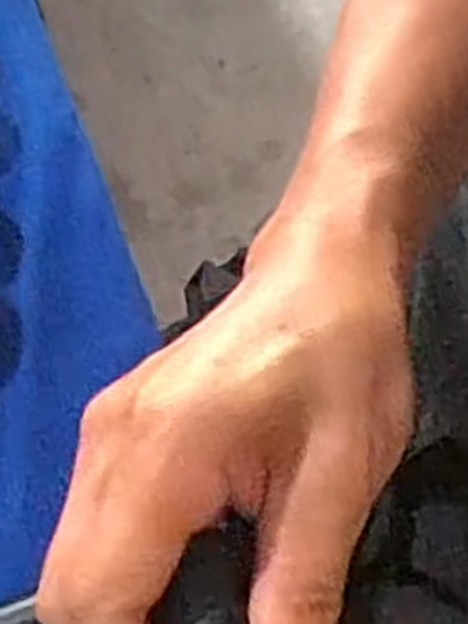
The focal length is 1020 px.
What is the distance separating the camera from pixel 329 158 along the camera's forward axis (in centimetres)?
31.3

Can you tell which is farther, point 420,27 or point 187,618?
point 420,27

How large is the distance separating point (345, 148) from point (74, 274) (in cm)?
12.6

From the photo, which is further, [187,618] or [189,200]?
[189,200]

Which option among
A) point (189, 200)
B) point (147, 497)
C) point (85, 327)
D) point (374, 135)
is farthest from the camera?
point (189, 200)

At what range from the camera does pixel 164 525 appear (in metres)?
0.23

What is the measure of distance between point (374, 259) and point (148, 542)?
10.4 centimetres

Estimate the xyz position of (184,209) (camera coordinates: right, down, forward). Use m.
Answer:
(-0.055, -0.114, 1.130)

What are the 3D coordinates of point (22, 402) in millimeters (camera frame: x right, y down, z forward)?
(-77, 33, 369)

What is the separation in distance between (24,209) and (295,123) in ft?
2.78

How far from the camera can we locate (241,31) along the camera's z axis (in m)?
1.23

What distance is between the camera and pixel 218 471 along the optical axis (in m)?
0.24

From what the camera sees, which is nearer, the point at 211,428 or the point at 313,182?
the point at 211,428

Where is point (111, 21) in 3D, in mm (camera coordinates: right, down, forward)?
(-143, -341, 1183)

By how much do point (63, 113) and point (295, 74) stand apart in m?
0.86

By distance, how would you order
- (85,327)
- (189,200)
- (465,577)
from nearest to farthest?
1. (85,327)
2. (465,577)
3. (189,200)

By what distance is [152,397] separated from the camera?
245 millimetres

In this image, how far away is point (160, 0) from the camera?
1.21m

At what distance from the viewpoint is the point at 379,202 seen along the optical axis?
0.971ft

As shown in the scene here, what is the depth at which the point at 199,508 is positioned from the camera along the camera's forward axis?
9.40 inches

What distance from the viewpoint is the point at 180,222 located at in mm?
1119

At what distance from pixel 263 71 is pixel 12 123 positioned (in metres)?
0.86

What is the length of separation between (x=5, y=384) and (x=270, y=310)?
13.9 centimetres
